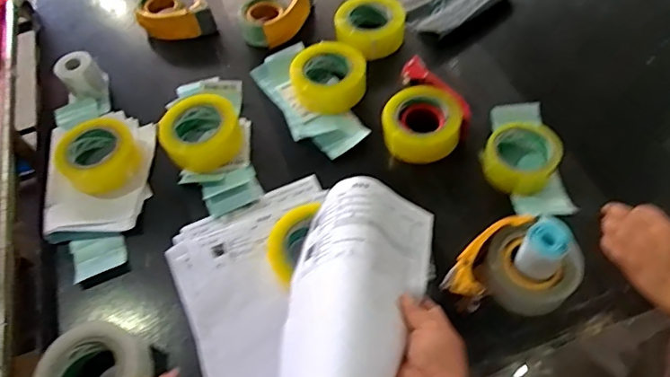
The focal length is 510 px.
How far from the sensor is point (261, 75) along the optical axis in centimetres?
96.4

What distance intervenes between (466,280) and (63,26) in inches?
36.27

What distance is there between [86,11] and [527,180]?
926mm

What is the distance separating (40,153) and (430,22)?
2.410 feet

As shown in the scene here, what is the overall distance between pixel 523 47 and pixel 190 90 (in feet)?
2.077

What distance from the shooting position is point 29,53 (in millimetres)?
997

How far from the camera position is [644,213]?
26.86 inches

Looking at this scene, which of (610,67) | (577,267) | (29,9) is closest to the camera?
(577,267)

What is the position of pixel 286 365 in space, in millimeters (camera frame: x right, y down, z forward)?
(-51, 188, 539)

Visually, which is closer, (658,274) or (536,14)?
(658,274)

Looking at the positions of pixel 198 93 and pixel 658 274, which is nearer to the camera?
pixel 658 274

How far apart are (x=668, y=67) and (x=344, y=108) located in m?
0.578

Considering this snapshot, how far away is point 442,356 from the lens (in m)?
0.509

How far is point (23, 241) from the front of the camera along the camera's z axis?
2.465 ft

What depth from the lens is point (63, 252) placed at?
75.2 centimetres

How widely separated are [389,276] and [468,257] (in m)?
0.137

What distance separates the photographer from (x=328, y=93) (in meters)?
0.885

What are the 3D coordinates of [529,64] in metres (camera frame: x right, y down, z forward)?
(0.361, -0.231, 0.943)

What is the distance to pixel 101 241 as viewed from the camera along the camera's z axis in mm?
782

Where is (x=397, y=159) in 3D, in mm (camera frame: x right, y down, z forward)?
(104, -49, 849)

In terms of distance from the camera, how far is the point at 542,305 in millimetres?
660

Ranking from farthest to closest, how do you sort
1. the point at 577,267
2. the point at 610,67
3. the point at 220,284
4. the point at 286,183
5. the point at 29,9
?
1. the point at 29,9
2. the point at 610,67
3. the point at 286,183
4. the point at 220,284
5. the point at 577,267

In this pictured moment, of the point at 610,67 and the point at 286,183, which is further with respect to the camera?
the point at 610,67
